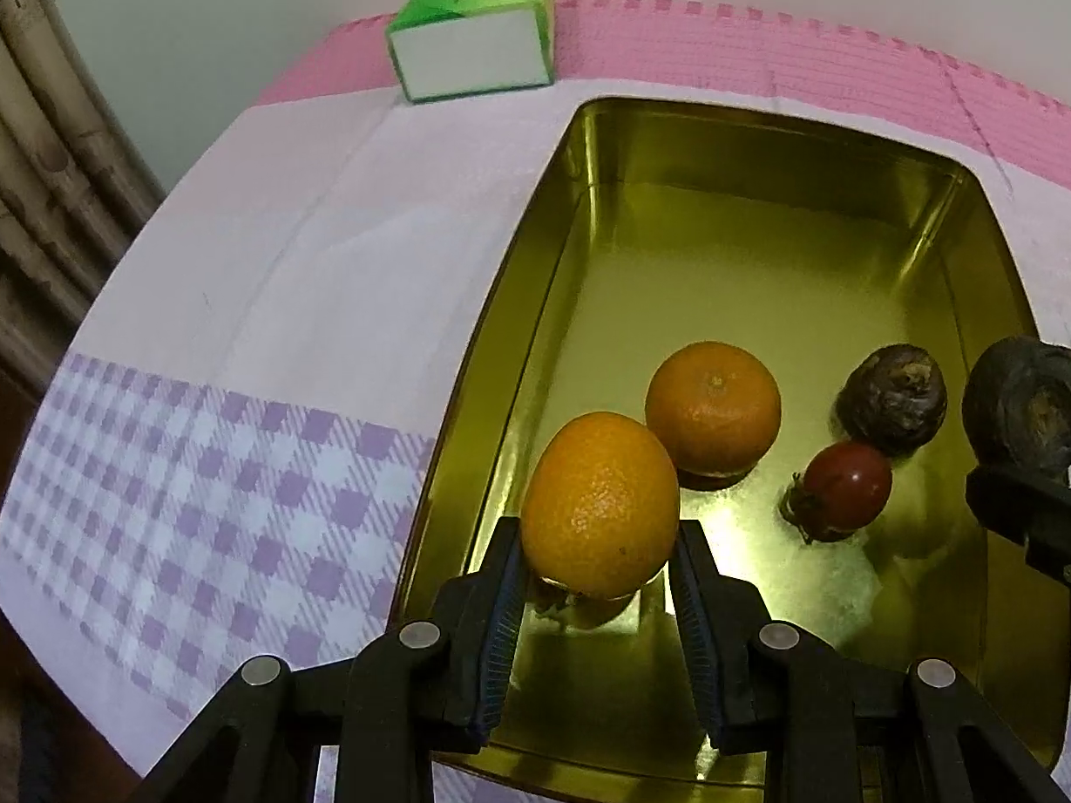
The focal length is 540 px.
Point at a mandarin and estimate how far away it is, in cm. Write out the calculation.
Pixel: (714, 405)
Endpoints: (680, 350), (750, 471)
Span in pixels = √((750 − 680)² + (471 − 350)²) = 140 px
Physical span ≈ 4.2 cm
Depth = focal length × physical span / span in pixels = 540 × 4.2 / 140 = 16.2 cm
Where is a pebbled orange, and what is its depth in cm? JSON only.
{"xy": [600, 505], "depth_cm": 10.0}
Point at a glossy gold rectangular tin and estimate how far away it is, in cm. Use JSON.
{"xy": [768, 221], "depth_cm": 22.3}
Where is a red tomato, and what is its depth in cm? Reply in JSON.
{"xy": [845, 491], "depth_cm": 14.1}
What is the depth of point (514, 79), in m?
0.29
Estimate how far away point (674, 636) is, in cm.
14.7
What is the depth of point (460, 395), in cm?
13.6
